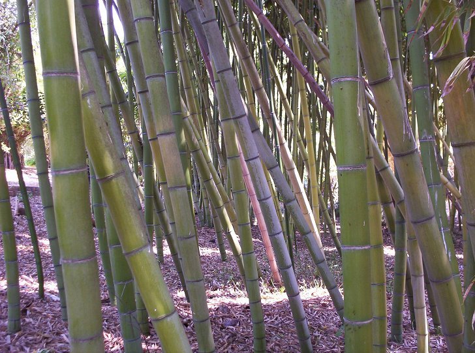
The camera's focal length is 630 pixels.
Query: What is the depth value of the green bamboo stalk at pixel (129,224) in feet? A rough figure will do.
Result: 8 ft
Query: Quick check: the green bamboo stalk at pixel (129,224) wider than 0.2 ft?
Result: yes
